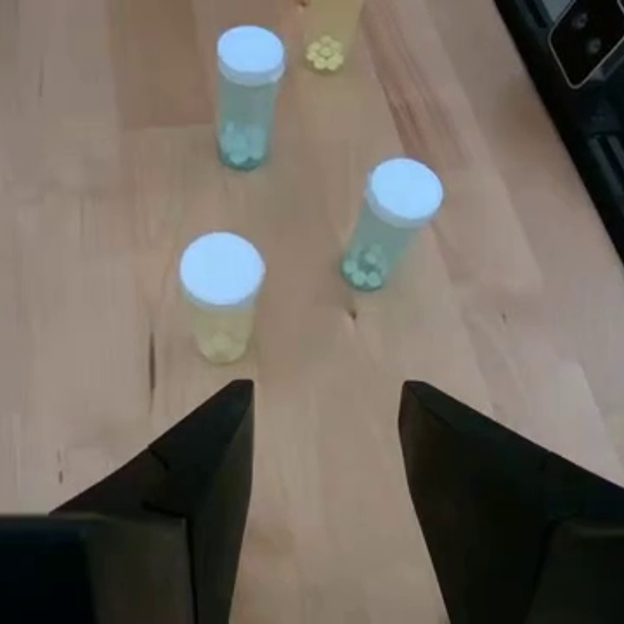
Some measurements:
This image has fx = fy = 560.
In the image from the wrist camera, what shift lines the gripper up on the greenish bottle at (390, 222) (centimetres)? Round it.
3 centimeters to the right / 2 centimeters up
How far does the camera sit from the greenish bottle at (390, 222) (centimetres)? Round it.
21 centimeters
